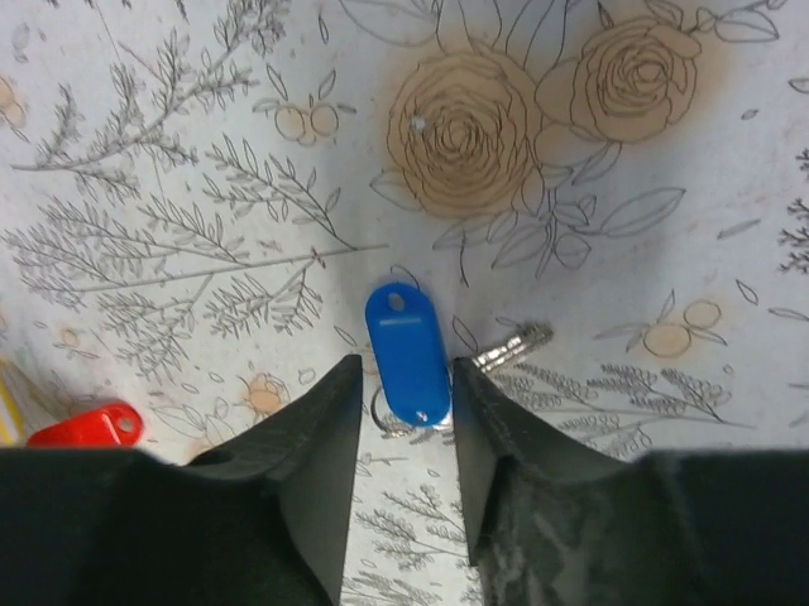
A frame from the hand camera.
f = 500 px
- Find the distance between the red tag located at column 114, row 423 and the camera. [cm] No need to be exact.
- 21 cm
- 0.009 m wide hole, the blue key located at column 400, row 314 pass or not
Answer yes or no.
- no
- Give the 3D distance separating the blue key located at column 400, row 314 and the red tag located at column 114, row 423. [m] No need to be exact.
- 0.14 m
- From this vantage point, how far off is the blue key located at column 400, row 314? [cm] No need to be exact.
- 15 cm
